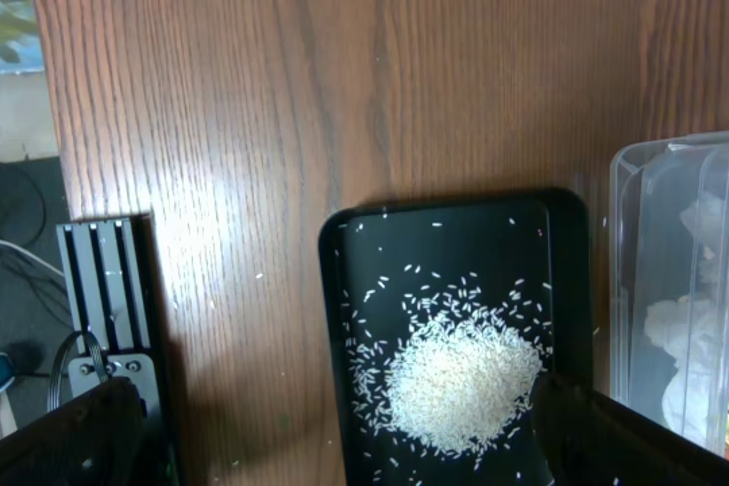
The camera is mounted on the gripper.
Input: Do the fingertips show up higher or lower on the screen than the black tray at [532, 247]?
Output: Lower.
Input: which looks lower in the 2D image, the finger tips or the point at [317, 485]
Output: The point at [317, 485].
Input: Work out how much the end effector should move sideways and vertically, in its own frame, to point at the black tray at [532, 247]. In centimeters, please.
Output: 15.7 to the right, then 8.2 down
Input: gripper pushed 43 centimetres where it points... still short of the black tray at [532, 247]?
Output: No.
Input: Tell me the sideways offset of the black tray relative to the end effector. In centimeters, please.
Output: 15.7 to the right
